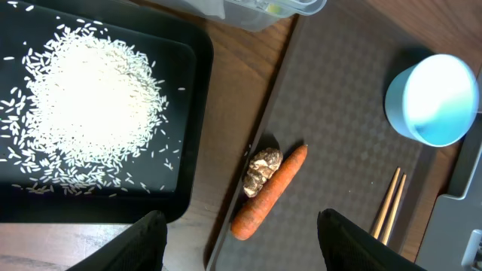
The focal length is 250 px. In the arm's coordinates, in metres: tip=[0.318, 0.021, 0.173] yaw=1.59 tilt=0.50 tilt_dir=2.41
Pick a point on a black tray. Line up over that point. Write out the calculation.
Black tray: pixel (166, 38)
Spot straight below the gripper: (183, 152)
Error right in the image ≈ -0.016 m
Error up in the image ≈ 0.116 m
Image right, in the arm's axes = (cos(yaw), sin(yaw)) = (cos(1.59), sin(1.59)) = (-0.019, 1.000)
Image up, in the arm's axes = (-sin(yaw), cos(yaw)) = (-1.000, -0.019)
Move = error right · image right + error up · image up = -0.016 · (-0.019, 1.000) + 0.116 · (-1.000, -0.019) = (-0.116, -0.018) m
Goal = tip + move = (0.318, 0.021) + (-0.116, -0.018) = (0.202, 0.003) m
Distance to move = √((-0.116)² + (-0.018)²) = 0.117 m
Lined up before the move (within 0.02 m)? 0.117 ≥ 0.02, so no
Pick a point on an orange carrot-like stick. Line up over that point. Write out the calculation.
Orange carrot-like stick: pixel (250, 217)
Spot straight below the gripper: (183, 152)
Error right in the image ≈ 0.068 m
Error up in the image ≈ -0.072 m
Image right, in the arm's axes = (cos(yaw), sin(yaw)) = (cos(1.59), sin(1.59)) = (-0.019, 1.000)
Image up, in the arm's axes = (-sin(yaw), cos(yaw)) = (-1.000, -0.019)
Move = error right · image right + error up · image up = 0.068 · (-0.019, 1.000) + (-0.072) · (-1.000, -0.019) = (0.071, 0.069) m
Goal = tip + move = (0.318, 0.021) + (0.071, 0.069) = (0.389, 0.090) m
Distance to move = √(0.071² + 0.069²) = 0.099 m
Lined up before the move (within 0.02 m)? 0.099 ≥ 0.02, so no
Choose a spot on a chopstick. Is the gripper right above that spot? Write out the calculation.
Chopstick: pixel (380, 219)
Spot straight below the gripper: (183, 152)
Error right in the image ≈ 0.289 m
Error up in the image ≈ -0.117 m
Image right, in the arm's axes = (cos(yaw), sin(yaw)) = (cos(1.59), sin(1.59)) = (-0.019, 1.000)
Image up, in the arm's axes = (-sin(yaw), cos(yaw)) = (-1.000, -0.019)
Move = error right · image right + error up · image up = 0.289 · (-0.019, 1.000) + (-0.117) · (-1.000, -0.019) = (0.112, 0.291) m
Goal = tip + move = (0.318, 0.021) + (0.112, 0.291) = (0.430, 0.312) m
Distance to move = √(0.112² + 0.291²) = 0.312 m
Lined up (within 0.02 m)? 0.312 ≥ 0.02, so no
